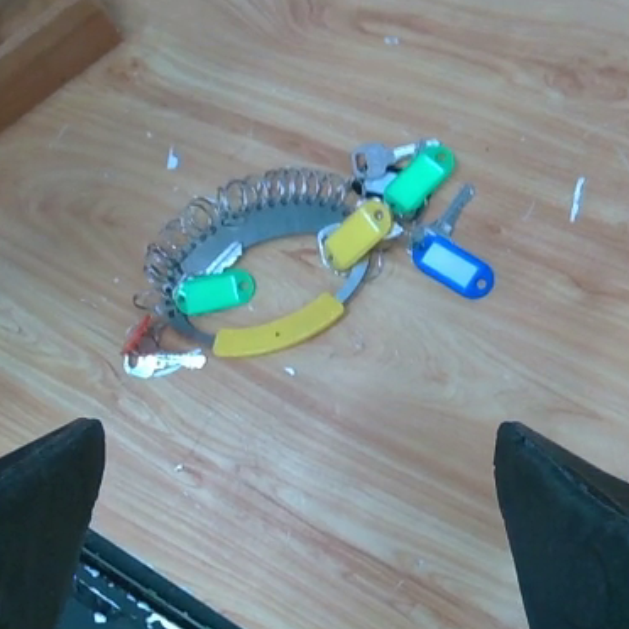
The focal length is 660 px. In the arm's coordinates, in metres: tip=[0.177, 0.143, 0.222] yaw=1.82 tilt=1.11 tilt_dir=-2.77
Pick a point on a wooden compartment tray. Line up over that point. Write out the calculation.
Wooden compartment tray: pixel (12, 51)
Spot straight below the gripper: (402, 479)
Gap right in the picture ≈ -0.244 m
Gap up in the picture ≈ 0.274 m
Picture right, in the arm's axes = (cos(yaw), sin(yaw)) = (cos(1.82), sin(1.82)) = (-0.247, 0.969)
Picture up, in the arm's axes = (-sin(yaw), cos(yaw)) = (-0.969, -0.247)
Move = gap right × picture right + gap up × picture up = -0.244 × (-0.247, 0.969) + 0.274 × (-0.969, -0.247) = (-0.205, -0.304) m
Goal = tip + move = (0.177, 0.143) + (-0.205, -0.304) = (-0.028, -0.161) m
Length of the move = √((-0.205)² + (-0.304)²) = 0.367 m
Already lined up (within 0.02 m)? 0.367 ≥ 0.02, so no
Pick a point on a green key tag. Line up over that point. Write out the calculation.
Green key tag: pixel (203, 293)
Spot straight below the gripper: (402, 479)
Gap right in the picture ≈ -0.115 m
Gap up in the picture ≈ 0.110 m
Picture right, in the arm's axes = (cos(yaw), sin(yaw)) = (cos(1.82), sin(1.82)) = (-0.247, 0.969)
Picture up, in the arm's axes = (-sin(yaw), cos(yaw)) = (-0.969, -0.247)
Move = gap right × picture right + gap up × picture up = -0.115 × (-0.247, 0.969) + 0.110 × (-0.969, -0.247) = (-0.078, -0.139) m
Goal = tip + move = (0.177, 0.143) + (-0.078, -0.139) = (0.099, 0.004) m
Length of the move = √((-0.078)² + (-0.139)²) = 0.159 m
Already lined up (within 0.02 m)? 0.159 ≥ 0.02, so no
